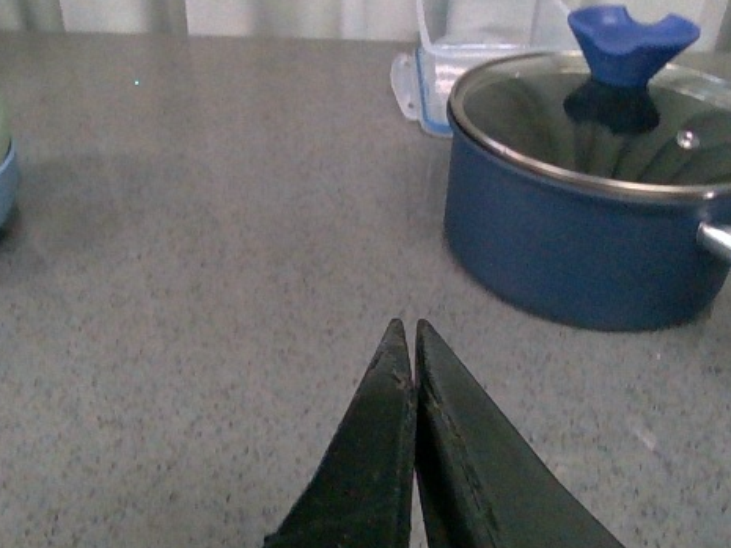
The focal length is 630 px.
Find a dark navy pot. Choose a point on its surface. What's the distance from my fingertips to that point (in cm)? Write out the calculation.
Where the fingertips would meet: pixel (390, 336), depth ≈ 10.0 cm
Dark navy pot: pixel (617, 197), depth ≈ 26.5 cm
Ahead = object depth - fingertip depth = 26.5 - 10.0 = 16.5 cm
Right of the fingertips ≈ 10.9 cm
Down from the fingertips ≈ -2.2 cm
Distance = sqrt(ahead^2 + right^2 + down^2) = sqrt(16.5^2 + 10.9^2 + (-2.2)^2) = 19.9 cm
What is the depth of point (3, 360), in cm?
29.8
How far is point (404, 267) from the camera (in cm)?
36.0
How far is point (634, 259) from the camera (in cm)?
28.4
